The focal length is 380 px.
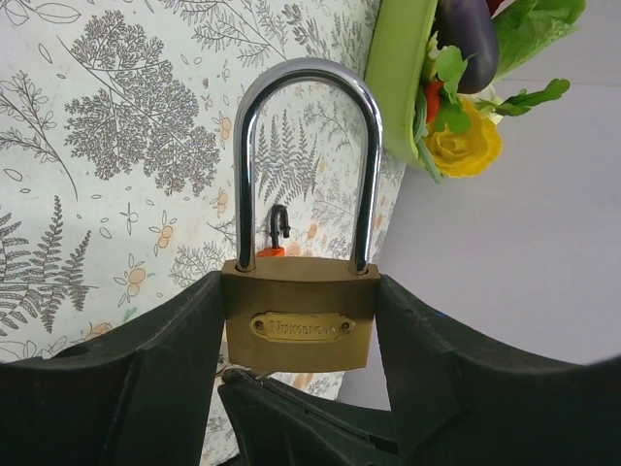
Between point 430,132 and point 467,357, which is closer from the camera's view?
point 467,357

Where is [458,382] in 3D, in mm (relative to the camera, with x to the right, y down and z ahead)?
(28, 26, 69)

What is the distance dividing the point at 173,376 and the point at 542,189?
79.8 centimetres

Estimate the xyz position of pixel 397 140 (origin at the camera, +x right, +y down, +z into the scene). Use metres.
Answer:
(0.126, -0.128, 0.507)

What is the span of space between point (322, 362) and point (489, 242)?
685 mm

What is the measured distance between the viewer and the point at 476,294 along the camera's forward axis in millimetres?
728

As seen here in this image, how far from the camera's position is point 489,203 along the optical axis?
0.747 meters

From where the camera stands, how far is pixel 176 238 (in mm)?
280

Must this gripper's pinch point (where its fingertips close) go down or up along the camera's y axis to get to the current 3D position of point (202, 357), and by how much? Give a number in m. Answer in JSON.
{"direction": "down", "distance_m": 0.019}

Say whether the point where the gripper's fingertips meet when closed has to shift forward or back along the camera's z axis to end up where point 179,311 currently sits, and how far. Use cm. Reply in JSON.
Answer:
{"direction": "back", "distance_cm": 4.8}

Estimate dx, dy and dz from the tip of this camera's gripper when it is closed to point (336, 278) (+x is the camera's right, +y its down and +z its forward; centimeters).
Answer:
(1.3, -0.3, -1.5)

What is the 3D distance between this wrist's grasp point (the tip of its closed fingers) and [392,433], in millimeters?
105

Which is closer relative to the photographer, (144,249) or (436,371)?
(436,371)

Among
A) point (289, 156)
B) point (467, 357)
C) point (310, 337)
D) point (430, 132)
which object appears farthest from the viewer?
point (430, 132)

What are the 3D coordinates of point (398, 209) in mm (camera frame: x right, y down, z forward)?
(205, -59, 819)

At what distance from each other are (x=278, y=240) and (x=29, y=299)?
0.246 m

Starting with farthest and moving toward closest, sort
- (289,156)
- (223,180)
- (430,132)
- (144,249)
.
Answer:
(430,132) > (289,156) > (223,180) > (144,249)

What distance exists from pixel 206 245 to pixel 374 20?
1.232 feet

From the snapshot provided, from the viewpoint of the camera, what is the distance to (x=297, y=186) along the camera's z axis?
41.9 cm

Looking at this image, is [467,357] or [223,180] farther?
[223,180]

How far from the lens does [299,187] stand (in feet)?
1.384

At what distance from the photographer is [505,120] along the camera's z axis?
0.760 metres

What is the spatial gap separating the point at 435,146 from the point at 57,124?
1.780 ft

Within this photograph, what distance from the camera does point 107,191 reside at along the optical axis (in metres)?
0.223

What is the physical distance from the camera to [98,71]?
202mm

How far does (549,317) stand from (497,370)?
0.751 meters

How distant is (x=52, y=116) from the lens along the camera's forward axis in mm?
187
